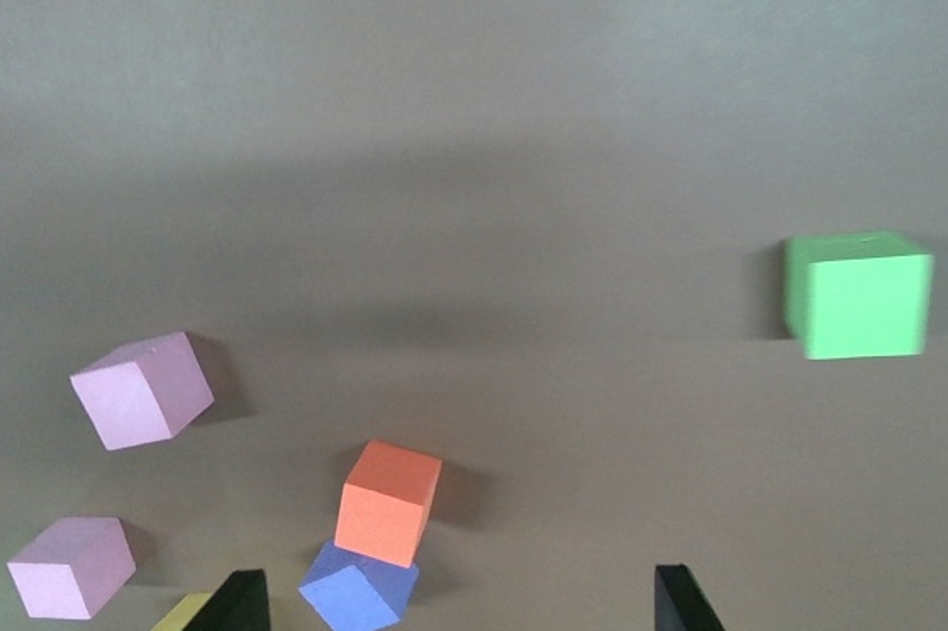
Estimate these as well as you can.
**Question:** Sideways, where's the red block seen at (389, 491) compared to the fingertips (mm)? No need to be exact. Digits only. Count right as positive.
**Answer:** -72

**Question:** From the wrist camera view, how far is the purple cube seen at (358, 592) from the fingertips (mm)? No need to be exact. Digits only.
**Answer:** 382

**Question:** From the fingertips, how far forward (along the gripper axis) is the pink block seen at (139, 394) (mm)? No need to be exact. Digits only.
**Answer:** 303

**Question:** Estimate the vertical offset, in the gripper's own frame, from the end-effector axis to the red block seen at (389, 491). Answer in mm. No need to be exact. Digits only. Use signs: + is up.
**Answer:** -87

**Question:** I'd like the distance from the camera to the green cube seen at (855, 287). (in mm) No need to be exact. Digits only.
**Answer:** 372

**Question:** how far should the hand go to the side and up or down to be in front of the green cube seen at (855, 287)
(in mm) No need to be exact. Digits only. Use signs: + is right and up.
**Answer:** +211, +63

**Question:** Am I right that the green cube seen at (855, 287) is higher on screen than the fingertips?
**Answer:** yes

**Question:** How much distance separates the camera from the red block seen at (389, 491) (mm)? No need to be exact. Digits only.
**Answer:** 472

